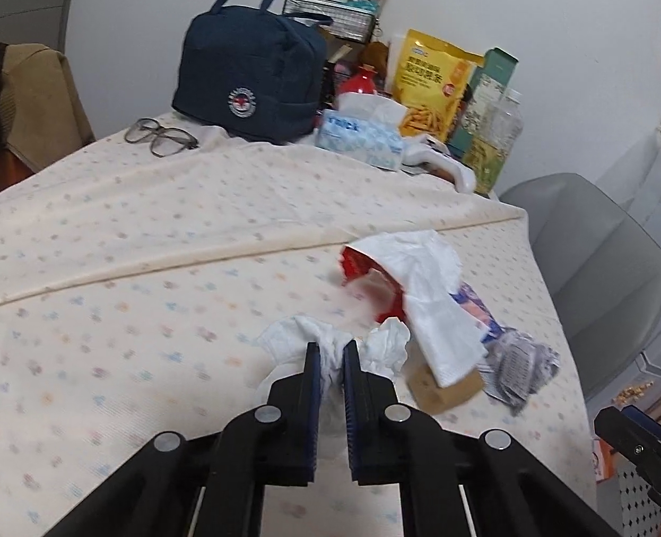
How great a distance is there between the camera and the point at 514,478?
4.7 cm

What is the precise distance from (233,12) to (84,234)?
383 millimetres

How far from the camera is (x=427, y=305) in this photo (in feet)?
0.662

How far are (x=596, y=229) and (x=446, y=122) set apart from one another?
465mm

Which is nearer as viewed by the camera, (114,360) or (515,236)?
(114,360)

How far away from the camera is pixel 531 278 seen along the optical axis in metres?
0.405

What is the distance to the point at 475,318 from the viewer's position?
0.259 m

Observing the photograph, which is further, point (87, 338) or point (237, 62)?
point (237, 62)

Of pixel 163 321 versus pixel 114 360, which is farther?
pixel 163 321

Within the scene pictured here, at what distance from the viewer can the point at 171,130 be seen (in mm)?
382

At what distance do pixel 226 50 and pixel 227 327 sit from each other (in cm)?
38.1

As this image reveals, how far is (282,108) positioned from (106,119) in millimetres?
1254

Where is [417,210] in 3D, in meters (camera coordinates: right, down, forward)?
(0.116, -0.077, 0.423)

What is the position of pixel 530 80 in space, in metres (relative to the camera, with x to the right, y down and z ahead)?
(0.641, -0.602, 0.768)

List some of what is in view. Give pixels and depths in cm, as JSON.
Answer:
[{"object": "red wrapper", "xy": [359, 268], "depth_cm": 26.1}, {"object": "yellow snack bag", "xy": [428, 83], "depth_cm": 69.0}, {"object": "crumpled white tissue", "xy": [288, 339], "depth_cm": 13.8}, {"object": "navy bag", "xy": [248, 72], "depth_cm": 37.4}, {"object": "tissue box", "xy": [359, 136], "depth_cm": 46.9}, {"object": "flowered tablecloth", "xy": [117, 332], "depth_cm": 17.7}]

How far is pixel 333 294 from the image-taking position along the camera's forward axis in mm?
265

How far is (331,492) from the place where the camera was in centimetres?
14.7

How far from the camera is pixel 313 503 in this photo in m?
0.140
